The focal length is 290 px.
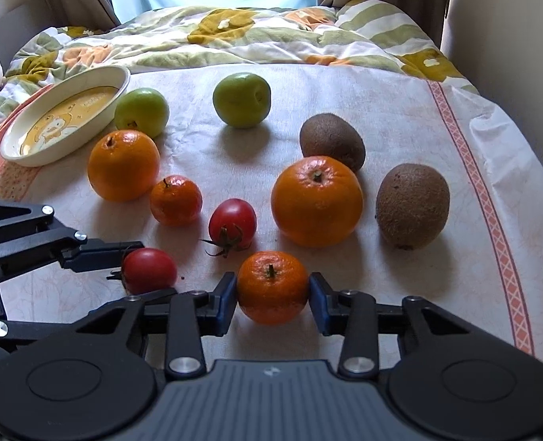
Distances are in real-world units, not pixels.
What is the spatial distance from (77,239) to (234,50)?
2.675 feet

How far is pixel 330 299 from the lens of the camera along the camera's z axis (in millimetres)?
109

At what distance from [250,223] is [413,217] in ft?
0.328

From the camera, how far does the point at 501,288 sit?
6.37 inches

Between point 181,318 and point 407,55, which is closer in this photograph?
point 181,318

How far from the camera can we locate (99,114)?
253mm

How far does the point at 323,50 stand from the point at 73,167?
2.390 ft

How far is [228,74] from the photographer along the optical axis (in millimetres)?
345

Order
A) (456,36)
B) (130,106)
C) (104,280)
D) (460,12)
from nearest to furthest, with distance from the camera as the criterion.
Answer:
(104,280) → (130,106) → (460,12) → (456,36)

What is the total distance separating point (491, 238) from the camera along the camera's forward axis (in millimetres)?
187

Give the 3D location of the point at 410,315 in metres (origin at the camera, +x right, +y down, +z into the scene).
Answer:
(0.043, 0.030, 0.082)

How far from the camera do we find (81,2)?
3.340 feet

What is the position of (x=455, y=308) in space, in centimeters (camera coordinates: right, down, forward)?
(11.9, 5.8, 15.9)

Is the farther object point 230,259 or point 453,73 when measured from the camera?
point 453,73

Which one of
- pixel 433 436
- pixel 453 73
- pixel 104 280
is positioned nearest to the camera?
pixel 433 436

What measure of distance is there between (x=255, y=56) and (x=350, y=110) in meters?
0.589

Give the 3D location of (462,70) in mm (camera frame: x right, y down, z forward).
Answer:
(805, -619, 933)

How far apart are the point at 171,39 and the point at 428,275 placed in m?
1.071

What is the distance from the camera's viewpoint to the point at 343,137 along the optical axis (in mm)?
203

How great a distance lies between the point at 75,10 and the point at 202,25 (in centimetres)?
95.9

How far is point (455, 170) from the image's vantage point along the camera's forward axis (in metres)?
0.230

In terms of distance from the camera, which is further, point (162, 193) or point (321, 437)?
point (162, 193)

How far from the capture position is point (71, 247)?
135 millimetres
